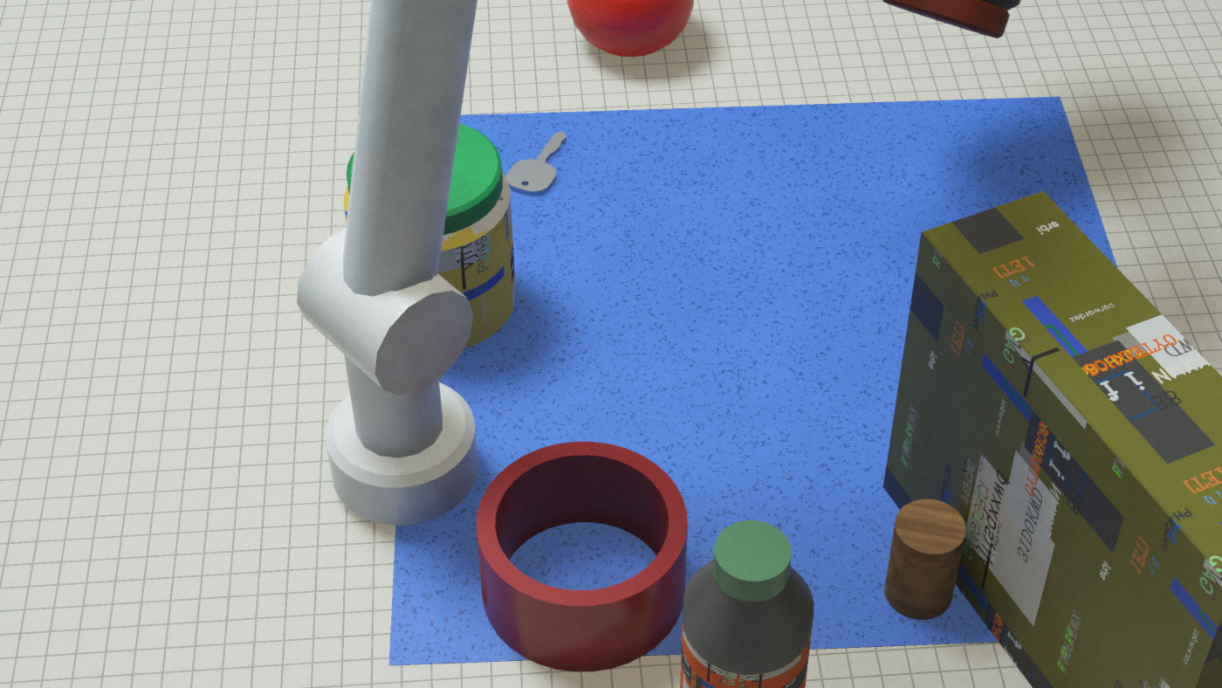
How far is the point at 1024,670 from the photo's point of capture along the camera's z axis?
82.2 centimetres

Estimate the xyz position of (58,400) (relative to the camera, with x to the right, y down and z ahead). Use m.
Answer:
(-0.276, 0.028, 0.944)

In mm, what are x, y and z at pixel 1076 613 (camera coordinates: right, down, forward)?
(188, 109, 763)

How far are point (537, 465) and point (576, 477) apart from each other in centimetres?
2.4

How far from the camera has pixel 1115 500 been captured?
27.87 inches

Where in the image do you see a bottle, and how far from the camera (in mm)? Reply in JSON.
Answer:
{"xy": [747, 614], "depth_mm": 734}

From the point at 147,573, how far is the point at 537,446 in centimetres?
19.3

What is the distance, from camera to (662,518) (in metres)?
0.846

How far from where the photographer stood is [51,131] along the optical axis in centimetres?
109.3

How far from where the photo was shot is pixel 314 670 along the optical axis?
830mm

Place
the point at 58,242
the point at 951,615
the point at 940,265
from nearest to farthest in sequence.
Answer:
1. the point at 940,265
2. the point at 951,615
3. the point at 58,242

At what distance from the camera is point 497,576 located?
808mm

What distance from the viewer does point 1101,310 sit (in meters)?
0.749

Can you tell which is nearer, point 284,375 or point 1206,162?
point 284,375

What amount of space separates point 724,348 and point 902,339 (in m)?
0.092

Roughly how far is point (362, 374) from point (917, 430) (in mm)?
248

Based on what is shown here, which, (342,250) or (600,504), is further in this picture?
(600,504)

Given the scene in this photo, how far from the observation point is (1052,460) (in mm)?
742
